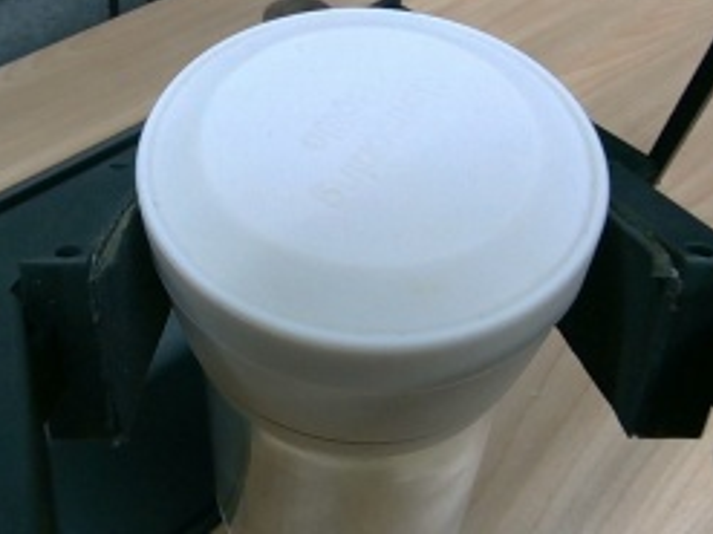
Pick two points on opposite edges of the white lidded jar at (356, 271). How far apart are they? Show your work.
Actual span: about 4.9 cm
Endpoints: (160, 271), (587, 271)
Apparent span = 587 - 160 = 427 px
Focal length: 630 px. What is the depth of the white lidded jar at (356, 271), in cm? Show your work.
Distance from the camera = focal length * actual span / apparent span = 630 * 4.9 / 427 = 7.2 cm
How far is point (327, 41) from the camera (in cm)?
9.3
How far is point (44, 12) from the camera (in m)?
1.88
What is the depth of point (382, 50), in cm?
9.2
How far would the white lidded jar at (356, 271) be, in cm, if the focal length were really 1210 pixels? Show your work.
Distance from the camera = focal length * actual span / apparent span = 1210 * 4.9 / 427 = 13.9 cm
